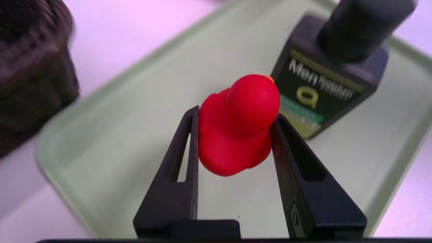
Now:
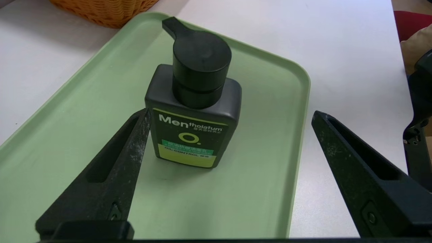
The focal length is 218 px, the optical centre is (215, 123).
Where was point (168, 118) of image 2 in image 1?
[300, 65]
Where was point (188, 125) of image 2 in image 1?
[318, 78]
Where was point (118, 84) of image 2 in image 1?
[236, 36]
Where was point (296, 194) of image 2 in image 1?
[390, 200]
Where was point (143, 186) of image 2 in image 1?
hidden
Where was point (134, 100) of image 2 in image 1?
[246, 54]
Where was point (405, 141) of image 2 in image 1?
out of view
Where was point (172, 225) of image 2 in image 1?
[253, 175]
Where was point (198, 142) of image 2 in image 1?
[314, 105]
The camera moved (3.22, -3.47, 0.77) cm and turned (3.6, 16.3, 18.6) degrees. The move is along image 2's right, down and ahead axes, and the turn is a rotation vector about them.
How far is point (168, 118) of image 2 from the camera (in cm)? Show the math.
In image 1: (300, 65)
Lens distortion: small
With the camera's turn undone = (300, 65) rotated by (-3.6, -16.3, -18.6) degrees = (216, 69)
Disparity in y = 69 - 118 = -49 px
Pixels from centre = 69 - 123 = -54 px
Depth = (focal length * move down - pixels from centre * move ahead) / disparity = (218 * (-3.47) - (-54) * 0.77) / (-49) = (-756.46 - (-41.58)) / (-49) = -714.88 / (-49) = 14.6 cm
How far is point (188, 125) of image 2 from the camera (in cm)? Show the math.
In image 1: (318, 78)
Lens distortion: small
With the camera's turn undone = (318, 78) rotated by (-3.6, -16.3, -18.6) degrees = (234, 77)
Disparity in y = 77 - 125 = -48 px
Pixels from centre = 77 - 123 = -46 px
Depth = (focal length * move down - pixels from centre * move ahead) / disparity = (218 * (-3.47) - (-46) * 0.77) / (-48) = (-756.46 - (-35.42)) / (-48) = -721.04 / (-48) = 15.0 cm
